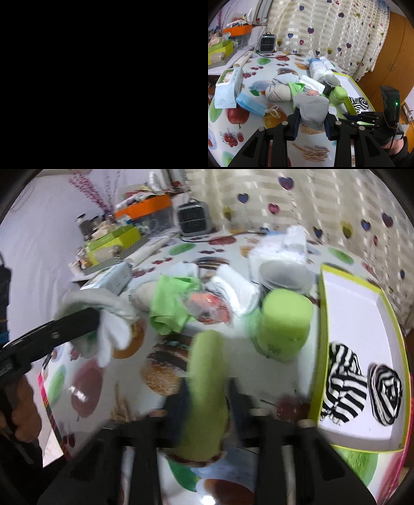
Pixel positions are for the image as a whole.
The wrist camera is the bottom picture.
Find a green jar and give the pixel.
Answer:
(282, 326)

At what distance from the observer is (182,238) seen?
1.664ft

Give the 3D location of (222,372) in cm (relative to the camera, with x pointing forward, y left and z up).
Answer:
(12.0, -1.3, -2.2)

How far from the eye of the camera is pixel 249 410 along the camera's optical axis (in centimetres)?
7.9

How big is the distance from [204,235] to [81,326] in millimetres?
545

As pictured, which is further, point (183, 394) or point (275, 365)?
point (275, 365)

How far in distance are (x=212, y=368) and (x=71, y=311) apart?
11.9 cm

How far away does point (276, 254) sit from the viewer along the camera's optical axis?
18.4 cm

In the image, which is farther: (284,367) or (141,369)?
(141,369)

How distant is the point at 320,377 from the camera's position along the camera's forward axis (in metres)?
0.12

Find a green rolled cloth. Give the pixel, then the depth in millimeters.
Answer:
(205,375), 111 millimeters

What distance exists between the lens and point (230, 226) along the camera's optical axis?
547 millimetres

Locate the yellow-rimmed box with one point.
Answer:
(354,304)

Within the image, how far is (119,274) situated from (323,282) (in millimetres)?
412

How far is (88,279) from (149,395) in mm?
769

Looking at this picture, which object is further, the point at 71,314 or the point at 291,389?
the point at 291,389

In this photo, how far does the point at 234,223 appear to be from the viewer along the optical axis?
1.726 ft

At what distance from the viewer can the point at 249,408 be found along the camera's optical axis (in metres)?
0.08

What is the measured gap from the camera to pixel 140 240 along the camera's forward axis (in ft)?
1.91

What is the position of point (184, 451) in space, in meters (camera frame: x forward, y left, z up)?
(0.083, 0.013, -0.069)
